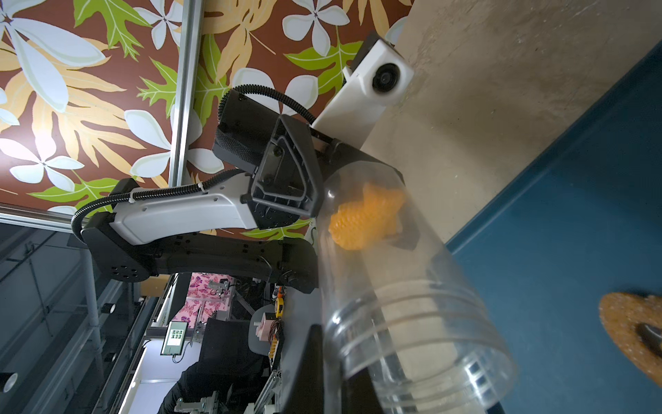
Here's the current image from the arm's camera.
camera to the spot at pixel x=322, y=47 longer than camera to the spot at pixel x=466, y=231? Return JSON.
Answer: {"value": true}
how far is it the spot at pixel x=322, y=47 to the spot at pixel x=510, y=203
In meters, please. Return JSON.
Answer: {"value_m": 0.504}
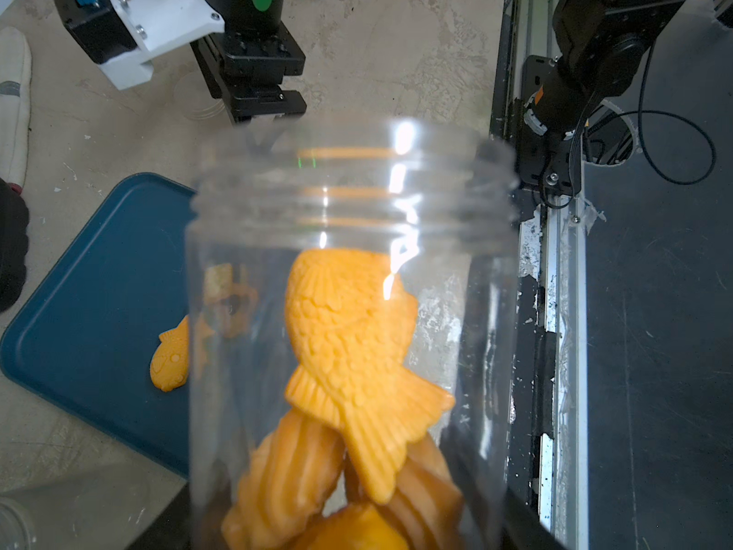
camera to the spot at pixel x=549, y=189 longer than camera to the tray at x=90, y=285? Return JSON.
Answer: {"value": true}
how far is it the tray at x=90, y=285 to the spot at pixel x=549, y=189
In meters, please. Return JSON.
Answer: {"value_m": 0.502}
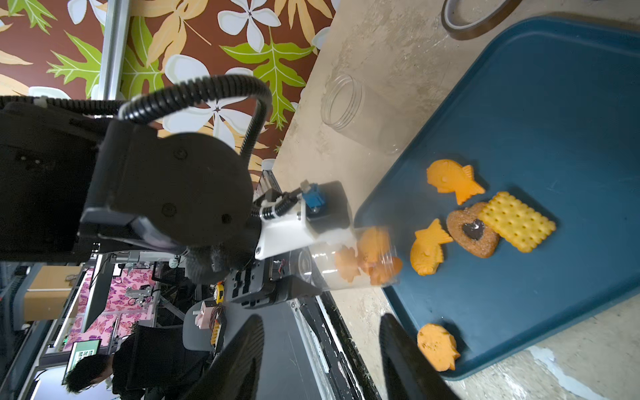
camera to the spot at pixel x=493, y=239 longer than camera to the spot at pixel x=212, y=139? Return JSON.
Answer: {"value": true}
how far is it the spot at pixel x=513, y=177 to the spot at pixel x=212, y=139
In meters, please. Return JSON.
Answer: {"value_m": 0.267}
